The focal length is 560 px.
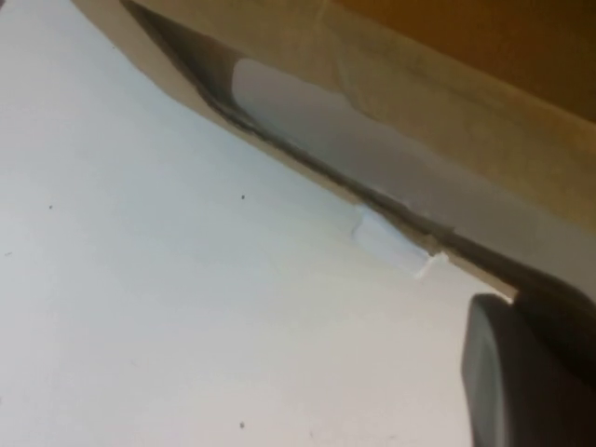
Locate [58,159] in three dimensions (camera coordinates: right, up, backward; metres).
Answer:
(-0.207, 0.063, -0.505)

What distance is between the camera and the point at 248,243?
429mm

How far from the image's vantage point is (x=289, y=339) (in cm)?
39.4

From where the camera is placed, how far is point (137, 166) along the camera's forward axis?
1.577 ft

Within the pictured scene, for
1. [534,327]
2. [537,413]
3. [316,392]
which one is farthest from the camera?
[316,392]

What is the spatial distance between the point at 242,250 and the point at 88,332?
135mm

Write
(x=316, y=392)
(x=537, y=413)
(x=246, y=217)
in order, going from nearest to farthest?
(x=537, y=413) < (x=316, y=392) < (x=246, y=217)

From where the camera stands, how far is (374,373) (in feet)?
1.221

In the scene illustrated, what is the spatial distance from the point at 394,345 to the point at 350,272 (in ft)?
0.196

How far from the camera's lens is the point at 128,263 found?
1.471ft

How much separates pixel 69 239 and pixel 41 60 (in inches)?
7.99

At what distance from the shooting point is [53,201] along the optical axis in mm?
489

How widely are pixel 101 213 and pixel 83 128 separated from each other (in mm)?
92

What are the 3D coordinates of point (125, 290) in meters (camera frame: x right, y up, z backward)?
(-0.129, -0.047, -0.440)

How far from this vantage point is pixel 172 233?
0.449m

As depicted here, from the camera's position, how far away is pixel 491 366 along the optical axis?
0.100 m

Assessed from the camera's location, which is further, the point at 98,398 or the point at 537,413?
the point at 98,398

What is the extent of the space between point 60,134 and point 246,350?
27.4 cm

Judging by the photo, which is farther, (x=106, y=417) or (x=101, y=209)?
(x=101, y=209)

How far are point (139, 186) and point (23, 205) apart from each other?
0.110 meters

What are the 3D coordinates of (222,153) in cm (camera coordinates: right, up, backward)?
(-5.7, 6.4, -46.5)

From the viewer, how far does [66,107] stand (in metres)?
0.526

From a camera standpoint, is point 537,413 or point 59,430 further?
point 59,430
